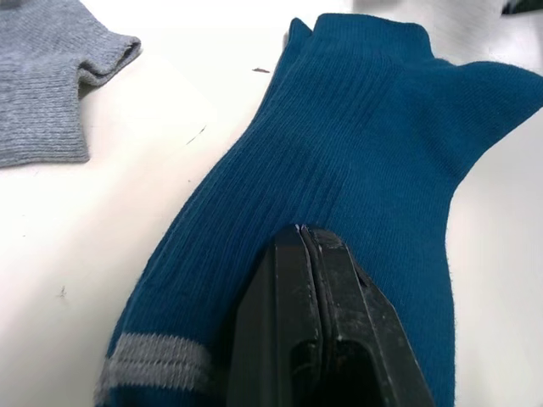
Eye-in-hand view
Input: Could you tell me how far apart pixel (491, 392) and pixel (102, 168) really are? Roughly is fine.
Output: roughly 14 cm
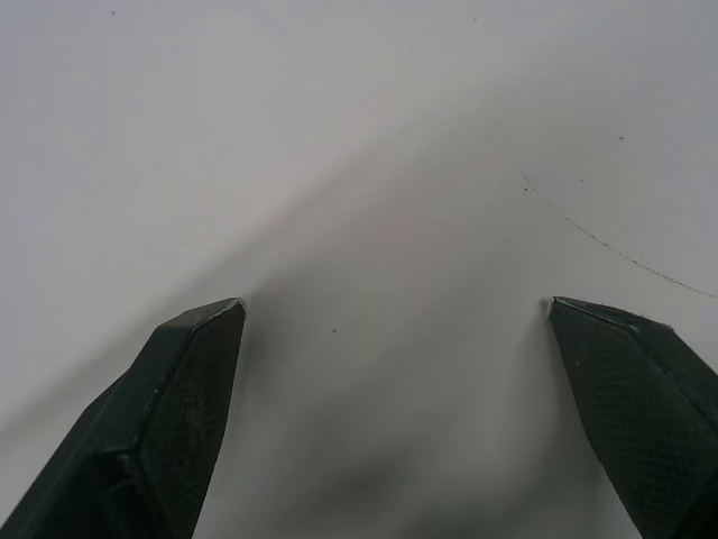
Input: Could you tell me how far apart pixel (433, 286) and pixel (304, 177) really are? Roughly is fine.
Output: roughly 5 cm
